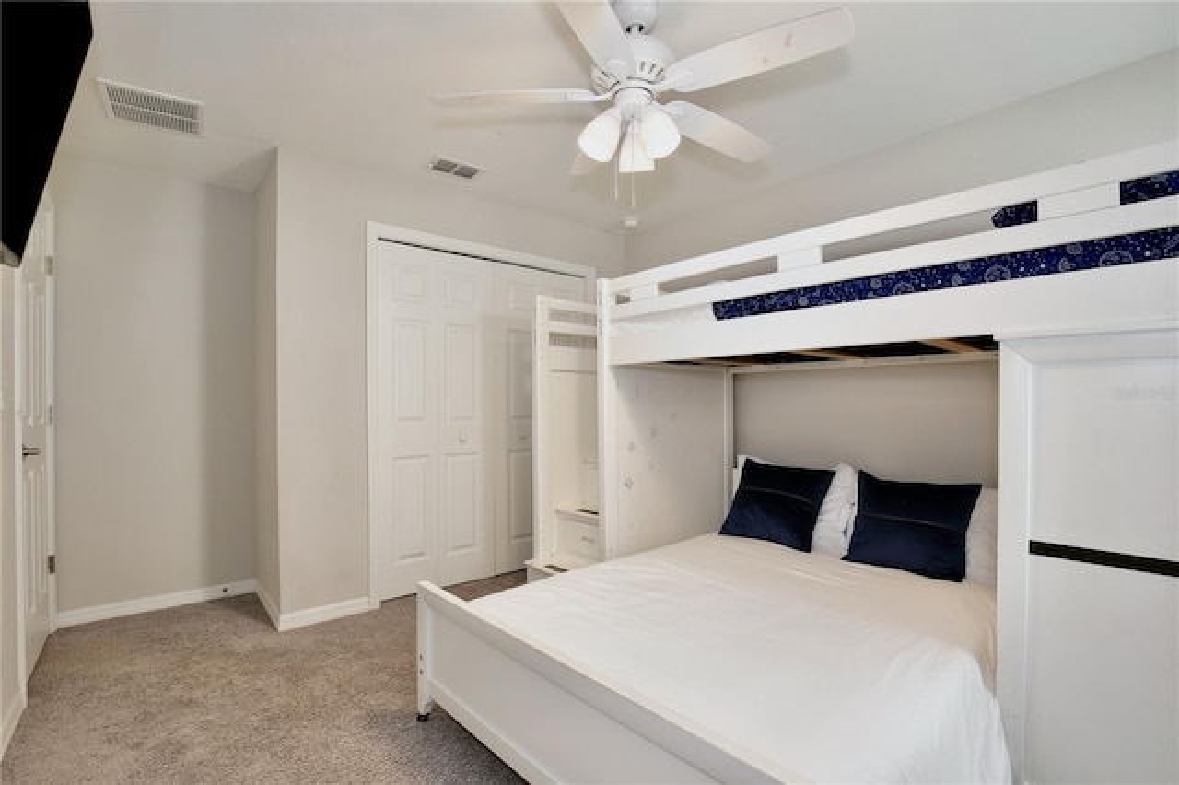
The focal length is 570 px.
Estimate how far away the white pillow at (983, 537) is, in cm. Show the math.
Edges: (985, 487), (980, 585)
True size ≈ 39.3 cm
Size in the image = √((985 − 980)² + (585 − 487)²) = 98 px
Distance = focal length × true size ÷ size in the image = 570 × 39.3 ÷ 98 = 228.6 cm
